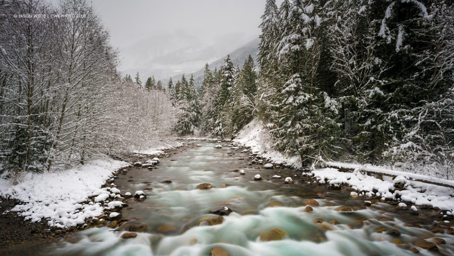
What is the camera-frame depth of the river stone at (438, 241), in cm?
540.8
